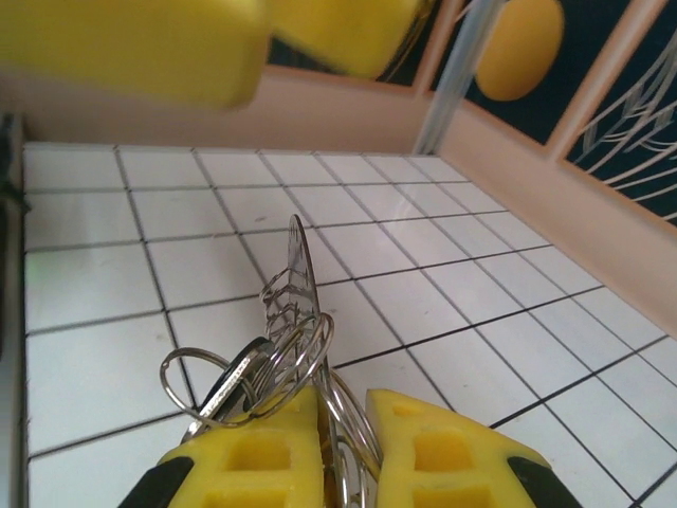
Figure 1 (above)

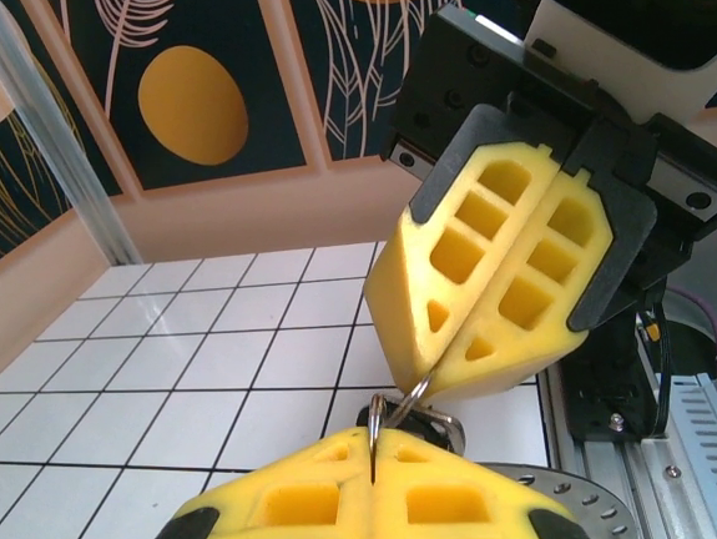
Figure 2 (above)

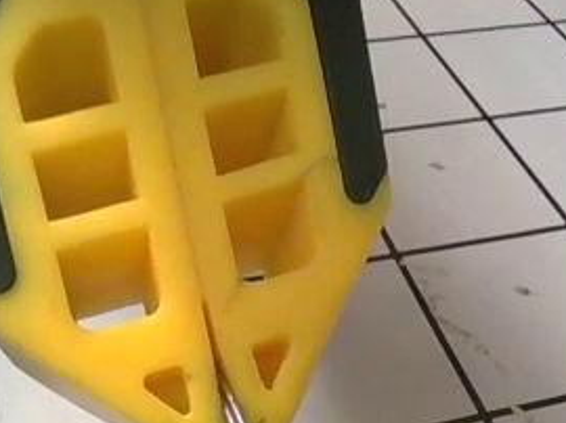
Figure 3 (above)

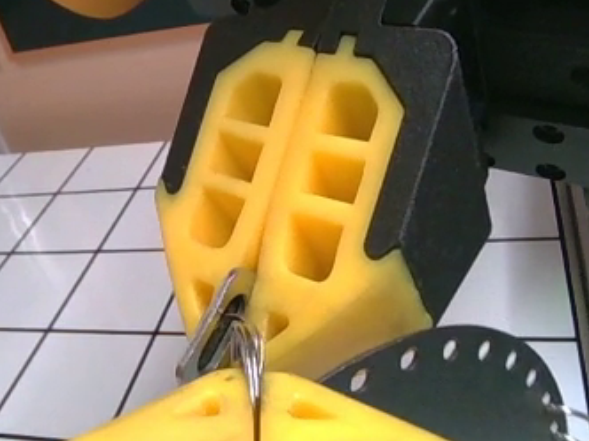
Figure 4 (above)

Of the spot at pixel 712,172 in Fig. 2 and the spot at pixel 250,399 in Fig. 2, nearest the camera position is the spot at pixel 712,172 in Fig. 2.
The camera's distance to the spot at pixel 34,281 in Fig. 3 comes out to nine centimetres.
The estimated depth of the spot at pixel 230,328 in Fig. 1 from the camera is thirty-seven centimetres.
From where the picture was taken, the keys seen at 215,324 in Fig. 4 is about twelve centimetres away.
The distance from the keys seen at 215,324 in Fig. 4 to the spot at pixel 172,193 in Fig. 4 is three centimetres.
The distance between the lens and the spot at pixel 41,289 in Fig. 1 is thirty-four centimetres.
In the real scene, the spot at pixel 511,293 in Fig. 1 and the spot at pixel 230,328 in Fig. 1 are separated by thirty-six centimetres, point to point.
